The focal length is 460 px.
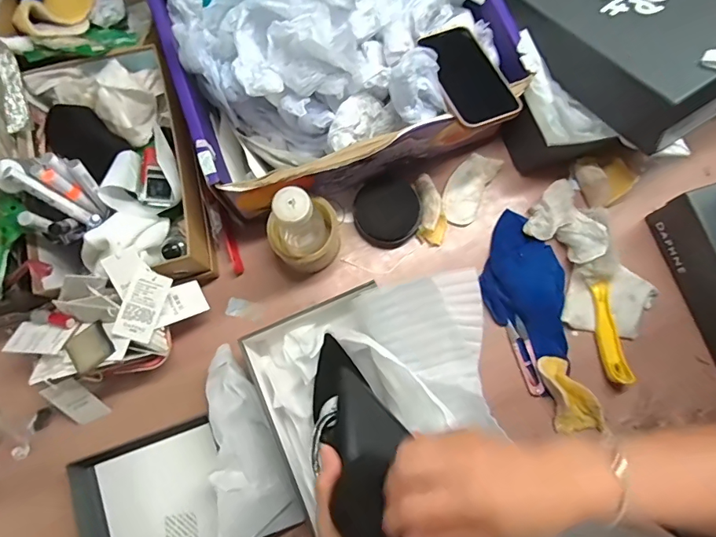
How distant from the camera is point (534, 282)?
0.617 meters

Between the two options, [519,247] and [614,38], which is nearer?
[614,38]

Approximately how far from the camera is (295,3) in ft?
1.656

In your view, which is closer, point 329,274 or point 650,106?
point 650,106

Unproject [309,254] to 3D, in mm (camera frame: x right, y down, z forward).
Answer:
(-61, -18, 577)

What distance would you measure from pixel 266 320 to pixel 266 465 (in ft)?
0.604

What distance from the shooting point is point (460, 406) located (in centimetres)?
47.3

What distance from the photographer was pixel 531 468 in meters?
0.311

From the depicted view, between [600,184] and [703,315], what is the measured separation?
214 millimetres

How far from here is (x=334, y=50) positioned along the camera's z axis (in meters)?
0.506

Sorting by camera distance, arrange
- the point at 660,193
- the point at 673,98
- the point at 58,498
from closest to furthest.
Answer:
1. the point at 673,98
2. the point at 58,498
3. the point at 660,193

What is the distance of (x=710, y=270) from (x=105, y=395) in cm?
77.9

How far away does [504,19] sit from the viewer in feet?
1.780

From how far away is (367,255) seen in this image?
0.650 metres

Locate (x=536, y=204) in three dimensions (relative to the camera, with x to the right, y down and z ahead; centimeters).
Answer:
(25.1, -9.0, 65.0)

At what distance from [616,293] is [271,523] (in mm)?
522

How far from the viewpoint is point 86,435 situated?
0.592 metres

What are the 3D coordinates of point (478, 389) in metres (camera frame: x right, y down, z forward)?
(0.121, 0.122, 0.470)

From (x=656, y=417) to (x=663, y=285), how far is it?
17.4 cm

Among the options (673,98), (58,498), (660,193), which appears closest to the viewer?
(673,98)

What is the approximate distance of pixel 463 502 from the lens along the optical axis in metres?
0.290

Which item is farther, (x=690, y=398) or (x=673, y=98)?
(x=690, y=398)

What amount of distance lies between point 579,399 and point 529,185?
0.295m
